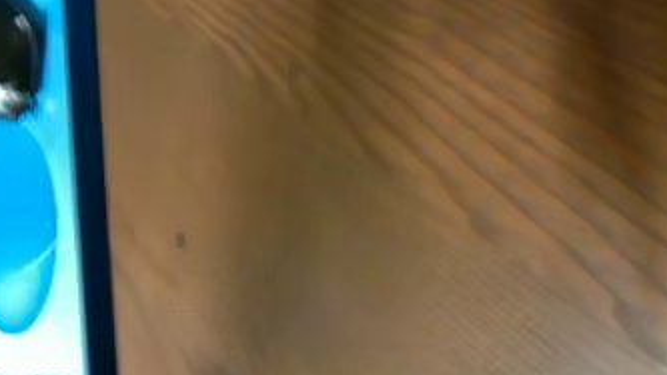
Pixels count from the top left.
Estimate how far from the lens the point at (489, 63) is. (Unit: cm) 29.5 cm
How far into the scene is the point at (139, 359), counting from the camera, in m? 0.591 m
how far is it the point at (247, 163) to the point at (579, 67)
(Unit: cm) 26.2 cm
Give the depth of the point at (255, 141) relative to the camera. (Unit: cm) 45.7 cm
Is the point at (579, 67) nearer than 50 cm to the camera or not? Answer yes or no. yes
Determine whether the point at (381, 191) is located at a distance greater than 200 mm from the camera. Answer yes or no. yes
